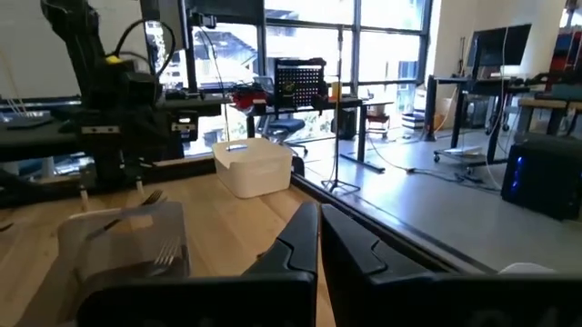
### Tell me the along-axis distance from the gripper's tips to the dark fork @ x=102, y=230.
9.1 in

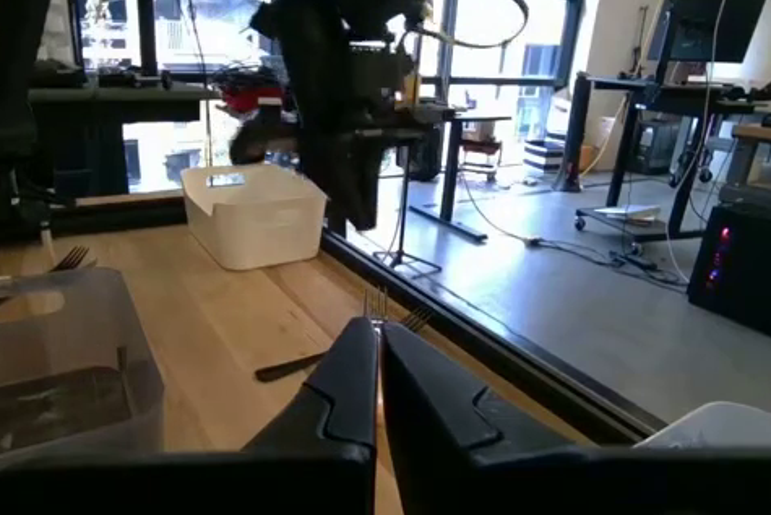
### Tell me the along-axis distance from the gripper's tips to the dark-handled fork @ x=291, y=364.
10.8 in

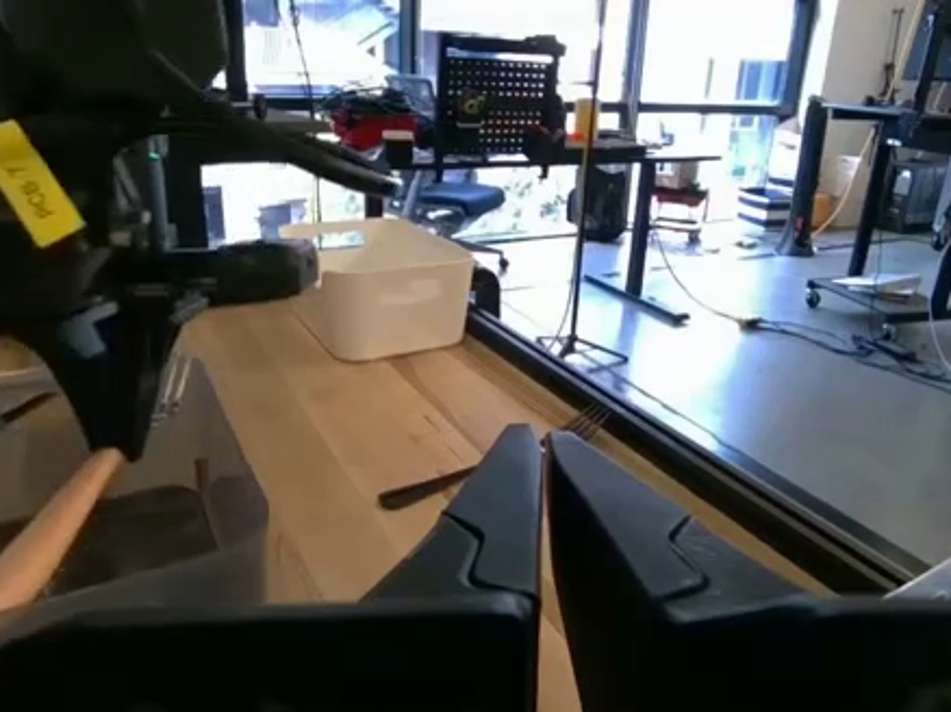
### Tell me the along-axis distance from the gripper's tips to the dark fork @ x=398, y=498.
10.3 in

